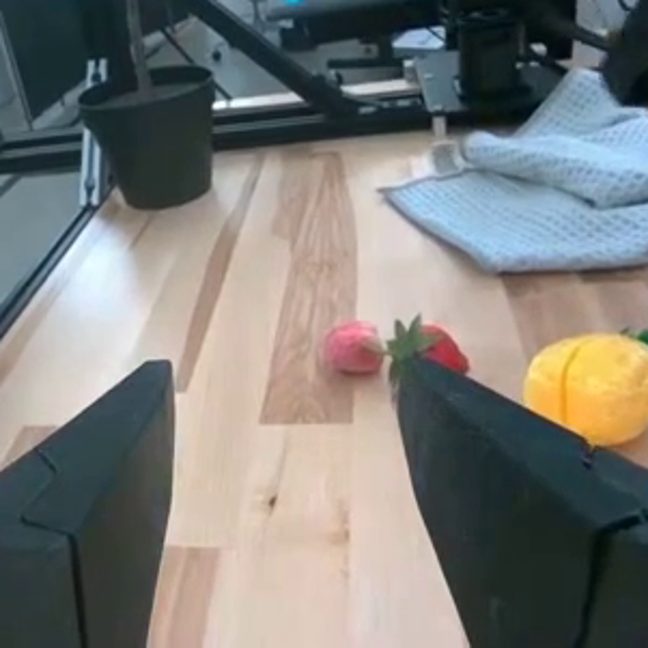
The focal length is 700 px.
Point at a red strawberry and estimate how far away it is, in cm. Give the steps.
Pixel: (418, 339)
Edges: (388, 351), (455, 343)
Size in pixels = √((455 - 388)² + (351 - 343)²) = 67 px
Physical size ≈ 3.2 cm
Depth = focal length × physical size / size in pixels = 700 × 3.2 / 67 = 33.4 cm
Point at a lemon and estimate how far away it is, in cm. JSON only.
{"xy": [595, 375], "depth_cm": 28.3}
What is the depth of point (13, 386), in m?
0.415
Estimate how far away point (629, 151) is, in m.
0.495
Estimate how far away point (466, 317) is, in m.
0.398
